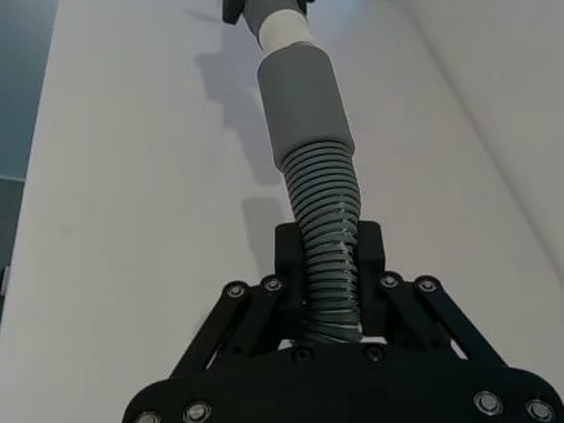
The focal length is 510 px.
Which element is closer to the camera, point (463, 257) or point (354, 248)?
point (354, 248)

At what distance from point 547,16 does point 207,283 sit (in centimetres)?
50.9

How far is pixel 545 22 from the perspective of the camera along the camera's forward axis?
0.56 meters

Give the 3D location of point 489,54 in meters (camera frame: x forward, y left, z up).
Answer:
(0.644, -0.276, 0.208)

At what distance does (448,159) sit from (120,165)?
1.039 ft

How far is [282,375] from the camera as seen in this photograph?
0.379 ft

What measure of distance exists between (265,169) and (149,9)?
0.696ft

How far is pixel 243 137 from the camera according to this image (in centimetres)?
41.6

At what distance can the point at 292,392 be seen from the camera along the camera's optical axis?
0.11 m

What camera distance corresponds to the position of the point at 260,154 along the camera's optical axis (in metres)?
0.41

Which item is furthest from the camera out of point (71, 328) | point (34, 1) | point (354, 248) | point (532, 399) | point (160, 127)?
point (34, 1)

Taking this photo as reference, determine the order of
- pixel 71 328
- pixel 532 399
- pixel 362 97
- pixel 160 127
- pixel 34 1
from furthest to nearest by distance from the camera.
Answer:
1. pixel 34 1
2. pixel 362 97
3. pixel 160 127
4. pixel 71 328
5. pixel 532 399

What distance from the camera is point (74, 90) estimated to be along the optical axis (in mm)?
385

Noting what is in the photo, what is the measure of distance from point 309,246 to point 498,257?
1.089ft

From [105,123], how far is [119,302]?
0.480 ft

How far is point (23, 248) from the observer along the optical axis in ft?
0.97

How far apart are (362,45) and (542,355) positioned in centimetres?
39.6

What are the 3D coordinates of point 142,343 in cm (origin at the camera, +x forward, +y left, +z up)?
(28.7, 7.6, -7.2)

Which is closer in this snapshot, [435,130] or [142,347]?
[142,347]

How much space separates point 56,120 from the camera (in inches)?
14.26

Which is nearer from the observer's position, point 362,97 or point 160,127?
point 160,127

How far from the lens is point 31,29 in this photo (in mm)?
914

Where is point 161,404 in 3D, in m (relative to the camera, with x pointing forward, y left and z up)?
(0.111, 0.025, -0.040)
